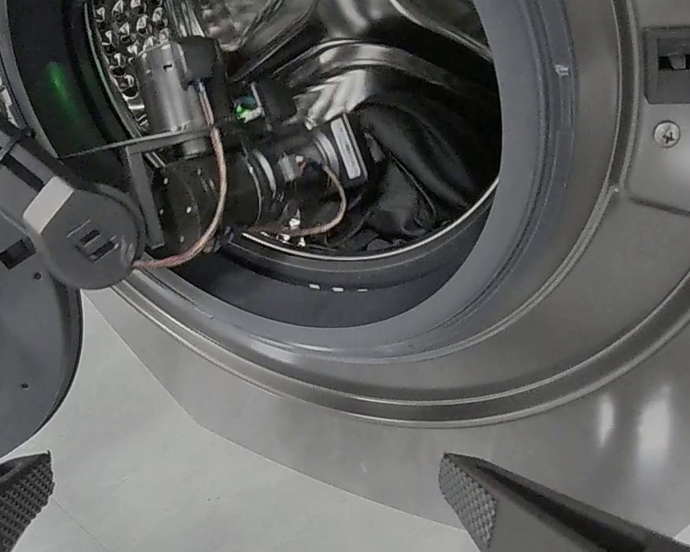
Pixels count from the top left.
**Question:** Who's closer to the camera, pixel (126, 213) or pixel (480, 98)?
**Answer:** Pixel (126, 213) is closest.

**Question:** Given 40 cm, is pixel (521, 207) nearer the camera than that? Return a boolean.
**Answer:** true

**Question:** What distance separates pixel (62, 490) from the camera?
**Answer:** 56.5 cm.

